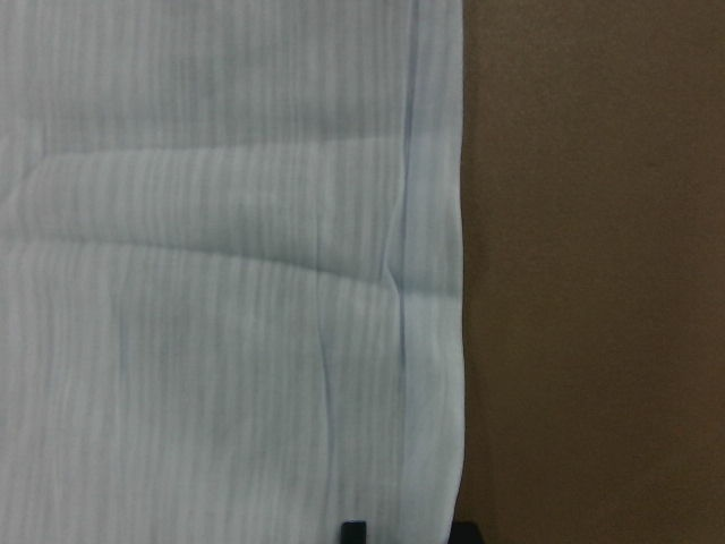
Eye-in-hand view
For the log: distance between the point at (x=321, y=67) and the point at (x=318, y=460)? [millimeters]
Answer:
Straight line: 116 millimetres.
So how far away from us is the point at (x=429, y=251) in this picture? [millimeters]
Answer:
Looks like 153 millimetres.
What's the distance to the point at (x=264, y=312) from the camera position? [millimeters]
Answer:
154 millimetres or so.
